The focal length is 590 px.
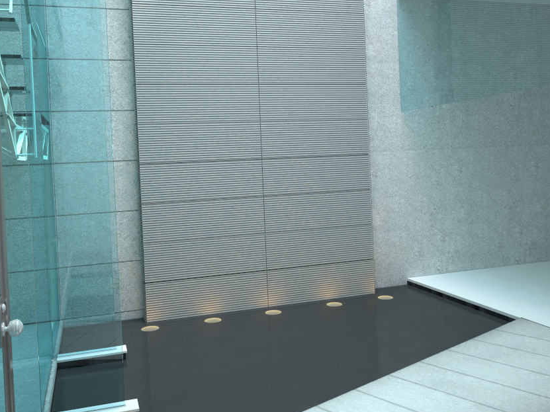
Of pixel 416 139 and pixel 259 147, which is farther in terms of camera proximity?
pixel 416 139

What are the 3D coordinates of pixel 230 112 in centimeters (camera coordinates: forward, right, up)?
(475, -36, 76)

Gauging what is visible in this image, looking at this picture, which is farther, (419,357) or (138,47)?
(138,47)

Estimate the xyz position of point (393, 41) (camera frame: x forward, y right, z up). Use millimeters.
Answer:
(5371, 1106, 1538)

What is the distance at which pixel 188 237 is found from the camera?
4.73m

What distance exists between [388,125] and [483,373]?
9.17 feet

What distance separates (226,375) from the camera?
11.3 ft

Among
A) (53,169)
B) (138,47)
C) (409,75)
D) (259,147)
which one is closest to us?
(53,169)

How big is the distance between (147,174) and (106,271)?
1.81 metres

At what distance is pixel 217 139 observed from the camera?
4.74 meters

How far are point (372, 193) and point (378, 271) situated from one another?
2.39 feet

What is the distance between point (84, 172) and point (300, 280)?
2.60 metres

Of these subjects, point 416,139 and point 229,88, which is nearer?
point 229,88

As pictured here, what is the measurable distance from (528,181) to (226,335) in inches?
141

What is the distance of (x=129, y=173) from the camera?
15.5 ft

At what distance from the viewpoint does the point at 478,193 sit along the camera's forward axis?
18.9 ft

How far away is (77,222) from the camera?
2.83 meters

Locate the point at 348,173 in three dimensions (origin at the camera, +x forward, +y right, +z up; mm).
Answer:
(5104, 642, 284)

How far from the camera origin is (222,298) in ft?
15.9

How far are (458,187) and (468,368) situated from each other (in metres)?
2.78

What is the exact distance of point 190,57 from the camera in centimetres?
463

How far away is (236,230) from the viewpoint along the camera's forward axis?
4.84 m

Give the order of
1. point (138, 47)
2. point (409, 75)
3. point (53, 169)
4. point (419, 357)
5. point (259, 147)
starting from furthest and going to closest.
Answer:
point (409, 75) → point (259, 147) → point (138, 47) → point (419, 357) → point (53, 169)
